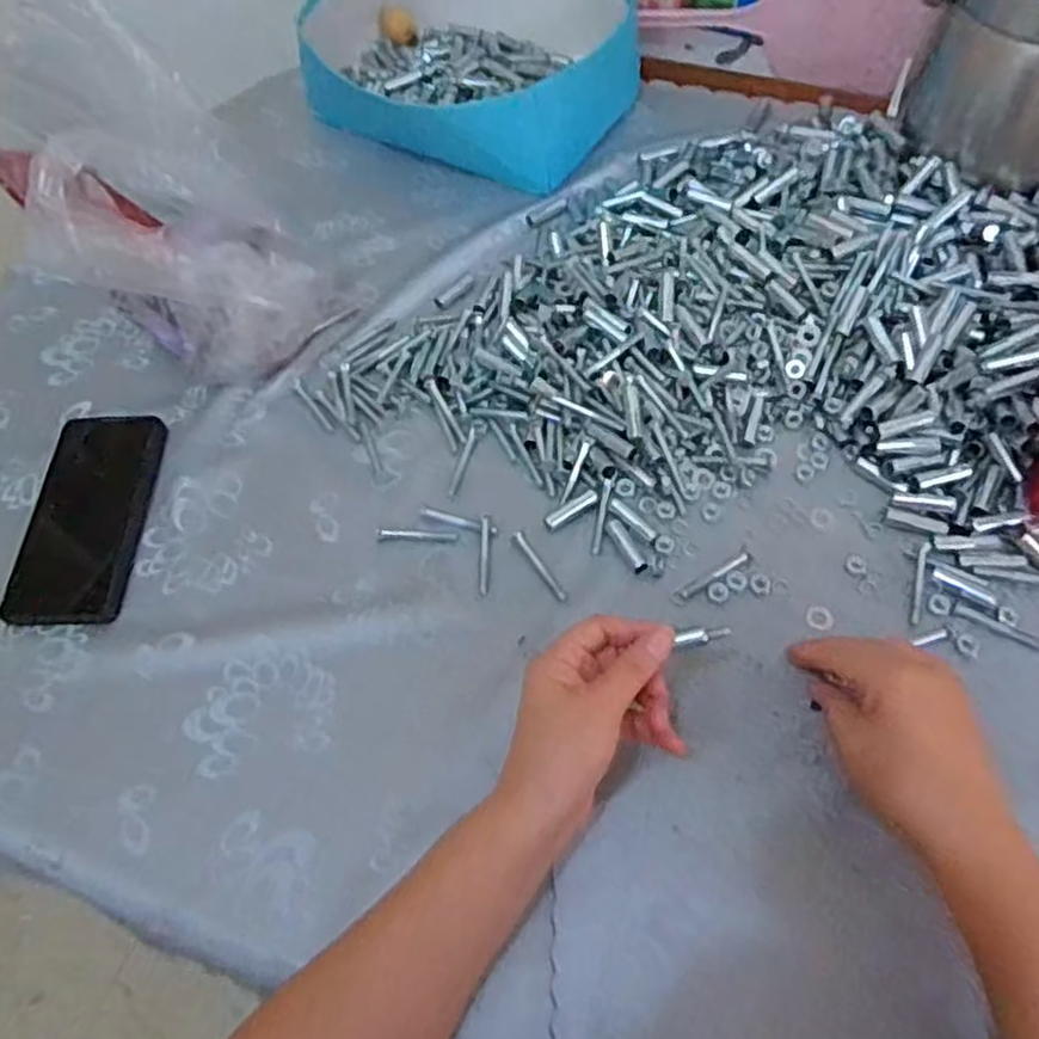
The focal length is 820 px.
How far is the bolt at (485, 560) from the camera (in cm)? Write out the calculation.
Endpoints: (487, 516), (484, 596)
Physical size ≈ 5.3 cm
Size in pixels = √((487 - 484)² + (596 - 516)²) = 80 px
Distance = focal length × physical size / size in pixels = 820 × 5.3 / 80 = 54.3 cm
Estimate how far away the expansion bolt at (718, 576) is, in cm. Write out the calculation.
Endpoints: (678, 599), (750, 554)
Physical size ≈ 5.4 cm
Size in pixels = √((750 - 678)² + (599 - 554)²) = 85 px
Distance = focal length × physical size / size in pixels = 820 × 5.4 / 85 = 52.1 cm
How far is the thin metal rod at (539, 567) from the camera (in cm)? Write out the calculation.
Endpoints: (515, 532), (563, 602)
Physical size ≈ 5.6 cm
Size in pixels = √((563 - 515)² + (602 - 532)²) = 85 px
Distance = focal length × physical size / size in pixels = 820 × 5.6 / 85 = 54.0 cm
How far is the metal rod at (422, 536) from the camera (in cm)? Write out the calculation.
Endpoints: (376, 535), (458, 536)
Physical size ≈ 5.6 cm
Size in pixels = √((458 - 376)² + (536 - 535)²) = 82 px
Distance = focal length × physical size / size in pixels = 820 × 5.6 / 82 = 56.0 cm
